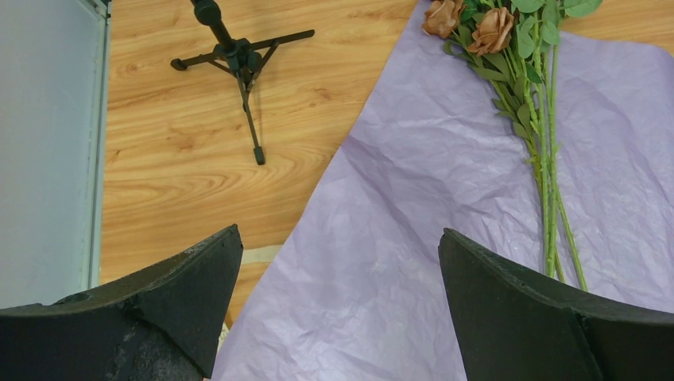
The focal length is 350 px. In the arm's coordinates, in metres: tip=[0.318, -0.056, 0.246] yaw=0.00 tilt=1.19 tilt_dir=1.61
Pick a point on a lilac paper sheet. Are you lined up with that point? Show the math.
Lilac paper sheet: at (345, 317)
Where the gripper would land if it went straight down: (360, 269)
Offset right in the picture ≈ -0.013 m
Offset up in the picture ≈ -0.042 m
Picture right, in the arm's axes = (cos(yaw), sin(yaw)) = (cos(0.00), sin(0.00)) = (1.000, 0.000)
Picture up, in the arm's axes = (-sin(yaw), cos(yaw)) = (0.000, 1.000)
Move = offset right × picture right + offset up × picture up = -0.013 × (1.000, 0.000) + (-0.042) × (0.000, 1.000) = (-0.013, -0.042) m
New position = tip + move = (0.318, -0.056) + (-0.013, -0.042) = (0.305, -0.098) m
Length of the move = √((-0.013)² + (-0.042)²) = 0.044 m
Lined up (within 0.02 m)? 0.044 ≥ 0.02, so no
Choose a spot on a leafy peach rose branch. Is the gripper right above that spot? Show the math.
Leafy peach rose branch: at (478, 24)
Where the gripper would land if it went straight down: (360, 269)
Offset right in the picture ≈ 0.132 m
Offset up in the picture ≈ 0.260 m
Picture right, in the arm's axes = (cos(yaw), sin(yaw)) = (cos(0.00), sin(0.00)) = (1.000, 0.000)
Picture up, in the arm's axes = (-sin(yaw), cos(yaw)) = (0.000, 1.000)
Move = offset right × picture right + offset up × picture up = 0.132 × (1.000, 0.000) + 0.260 × (0.000, 1.000) = (0.132, 0.260) m
New position = tip + move = (0.318, -0.056) + (0.132, 0.260) = (0.450, 0.204) m
Length of the move = √(0.132² + 0.260²) = 0.292 m
Lined up (within 0.02 m)? 0.292 ≥ 0.02, so no
